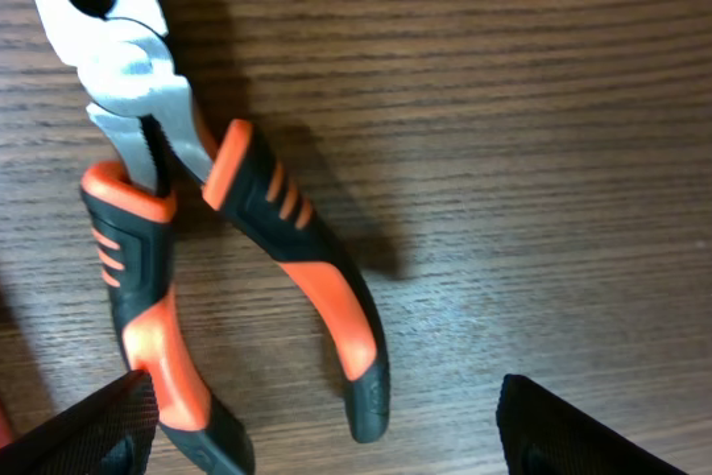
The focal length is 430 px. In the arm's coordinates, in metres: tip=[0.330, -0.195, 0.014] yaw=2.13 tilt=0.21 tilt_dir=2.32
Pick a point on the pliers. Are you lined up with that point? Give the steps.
Pliers: pixel (107, 40)
Where the gripper would land: (307, 329)
Gap right in the picture: about -0.036 m
Gap up in the picture: about 0.071 m
Picture right, in the arm's axes = (cos(yaw), sin(yaw)) = (cos(2.13), sin(2.13)) = (-0.531, 0.848)
Picture up, in the arm's axes = (-sin(yaw), cos(yaw)) = (-0.848, -0.531)
Move = gap right * picture right + gap up * picture up = -0.036 * (-0.531, 0.848) + 0.071 * (-0.848, -0.531) = (-0.041, -0.068) m
Target = tip + move = (0.330, -0.195) + (-0.041, -0.068) = (0.289, -0.263) m
Length of the move = sqrt((-0.041)^2 + (-0.068)^2) = 0.079 m
Lined up (within 0.02 m)? 0.079 >= 0.02, so no
